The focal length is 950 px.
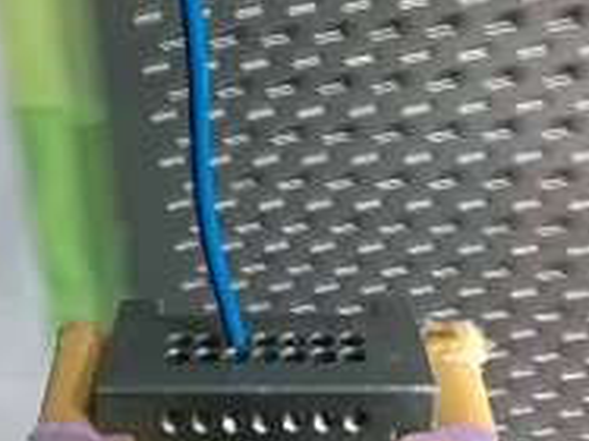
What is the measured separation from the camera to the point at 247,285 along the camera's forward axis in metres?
0.405

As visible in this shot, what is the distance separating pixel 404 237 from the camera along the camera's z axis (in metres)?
0.376

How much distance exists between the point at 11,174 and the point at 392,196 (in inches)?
6.45

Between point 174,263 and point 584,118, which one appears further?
point 174,263

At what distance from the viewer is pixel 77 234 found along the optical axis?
1.347ft

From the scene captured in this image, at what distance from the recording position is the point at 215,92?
0.361m

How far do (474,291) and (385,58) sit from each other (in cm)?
10.3

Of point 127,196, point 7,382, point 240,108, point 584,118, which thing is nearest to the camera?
point 584,118

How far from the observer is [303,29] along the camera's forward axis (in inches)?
13.45

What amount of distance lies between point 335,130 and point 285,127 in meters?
0.020

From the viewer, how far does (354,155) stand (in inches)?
14.30

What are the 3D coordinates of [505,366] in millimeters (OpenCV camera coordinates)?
(87, 61, 397)

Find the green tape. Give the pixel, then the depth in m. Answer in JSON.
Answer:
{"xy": [33, 55], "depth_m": 0.372}

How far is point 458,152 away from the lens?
1.160 ft

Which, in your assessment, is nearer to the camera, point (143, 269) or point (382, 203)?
point (382, 203)

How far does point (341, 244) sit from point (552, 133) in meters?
0.093

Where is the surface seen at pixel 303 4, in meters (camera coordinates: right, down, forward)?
(0.003, -0.077, 0.339)

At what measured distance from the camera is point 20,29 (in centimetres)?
36.7

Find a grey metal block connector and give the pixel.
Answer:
(263, 401)
